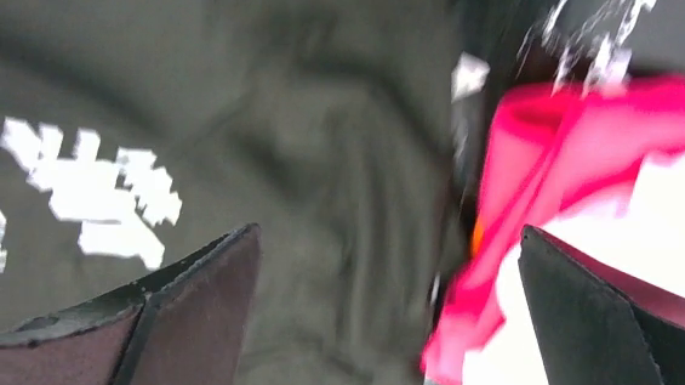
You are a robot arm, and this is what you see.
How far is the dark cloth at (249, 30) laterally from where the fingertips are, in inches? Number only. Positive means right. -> -2.5
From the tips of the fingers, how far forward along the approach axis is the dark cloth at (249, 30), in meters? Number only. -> 0.110
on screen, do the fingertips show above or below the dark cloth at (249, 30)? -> below
